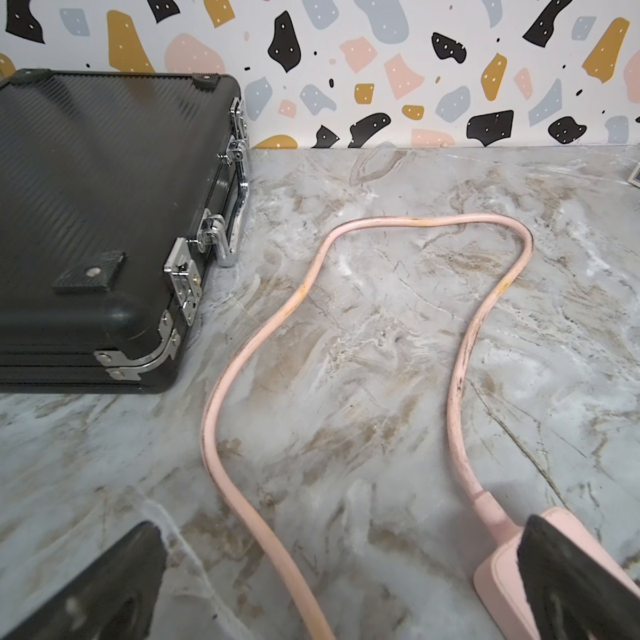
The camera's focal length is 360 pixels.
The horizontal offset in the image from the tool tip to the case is 0.177 m to the left.
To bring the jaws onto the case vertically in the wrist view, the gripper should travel 0.052 m up.
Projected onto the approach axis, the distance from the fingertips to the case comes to 0.129 m.
